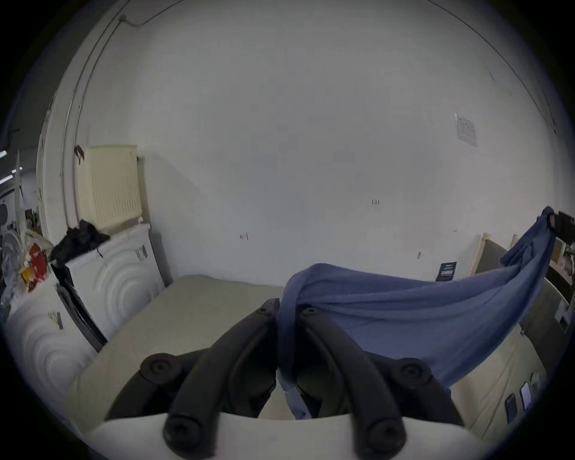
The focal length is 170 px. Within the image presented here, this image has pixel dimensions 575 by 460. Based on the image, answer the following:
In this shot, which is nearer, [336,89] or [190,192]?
[336,89]

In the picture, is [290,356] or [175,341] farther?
[175,341]

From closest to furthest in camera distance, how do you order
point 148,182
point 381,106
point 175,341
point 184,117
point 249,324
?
point 249,324, point 175,341, point 381,106, point 184,117, point 148,182

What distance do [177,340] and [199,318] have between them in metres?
0.15

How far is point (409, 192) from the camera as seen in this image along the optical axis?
2.255ft

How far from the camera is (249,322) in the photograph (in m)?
0.08

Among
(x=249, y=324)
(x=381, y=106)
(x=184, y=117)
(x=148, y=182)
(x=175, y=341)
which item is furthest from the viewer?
(x=148, y=182)

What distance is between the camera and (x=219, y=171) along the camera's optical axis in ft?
2.51

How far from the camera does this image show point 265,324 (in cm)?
8.0

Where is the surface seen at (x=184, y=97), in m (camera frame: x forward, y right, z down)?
(0.645, -0.583, -0.756)

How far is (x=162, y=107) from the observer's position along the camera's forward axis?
666mm

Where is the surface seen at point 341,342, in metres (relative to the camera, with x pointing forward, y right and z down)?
(0.062, 0.024, 0.049)

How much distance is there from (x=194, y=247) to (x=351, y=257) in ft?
2.91

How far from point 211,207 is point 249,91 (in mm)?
623

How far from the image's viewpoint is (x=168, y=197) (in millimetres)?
841

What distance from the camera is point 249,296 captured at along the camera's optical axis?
2.621ft

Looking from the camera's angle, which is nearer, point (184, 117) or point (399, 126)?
point (399, 126)

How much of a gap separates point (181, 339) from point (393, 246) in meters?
1.07

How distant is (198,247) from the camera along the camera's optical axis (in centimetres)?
91.3

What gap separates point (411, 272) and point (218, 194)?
1163mm

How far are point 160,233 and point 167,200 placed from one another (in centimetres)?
24.7

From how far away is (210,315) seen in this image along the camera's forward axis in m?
0.64

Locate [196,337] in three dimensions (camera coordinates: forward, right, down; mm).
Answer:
(510, -354, 410)
